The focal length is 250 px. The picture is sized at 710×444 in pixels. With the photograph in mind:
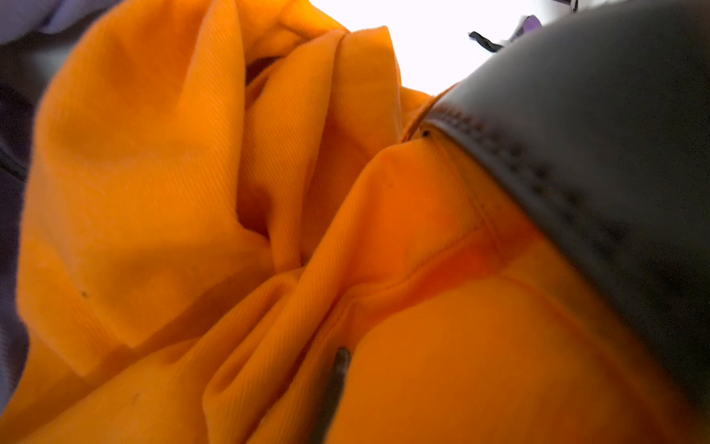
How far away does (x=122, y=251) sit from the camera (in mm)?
71

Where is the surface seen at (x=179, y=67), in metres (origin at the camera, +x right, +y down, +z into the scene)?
(-0.062, -0.050, 0.089)

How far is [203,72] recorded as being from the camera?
0.084m

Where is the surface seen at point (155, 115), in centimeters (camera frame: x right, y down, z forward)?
(-6.4, -3.1, 8.1)

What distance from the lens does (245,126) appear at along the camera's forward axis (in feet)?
0.303

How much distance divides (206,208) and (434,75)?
285 millimetres

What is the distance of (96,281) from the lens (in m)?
0.072

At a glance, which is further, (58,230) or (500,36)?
(500,36)

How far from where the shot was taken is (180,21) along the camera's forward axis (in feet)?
0.293

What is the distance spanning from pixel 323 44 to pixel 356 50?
0.054ft

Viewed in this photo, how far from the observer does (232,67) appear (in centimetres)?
8.6

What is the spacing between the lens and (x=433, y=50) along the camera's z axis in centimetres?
28.6

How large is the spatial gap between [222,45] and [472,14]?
361 millimetres

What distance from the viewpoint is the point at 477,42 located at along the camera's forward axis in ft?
1.025

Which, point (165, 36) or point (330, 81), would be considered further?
point (330, 81)

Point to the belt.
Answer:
(596, 153)

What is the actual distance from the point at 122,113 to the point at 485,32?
39.6 centimetres

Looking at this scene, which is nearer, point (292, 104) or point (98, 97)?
point (98, 97)
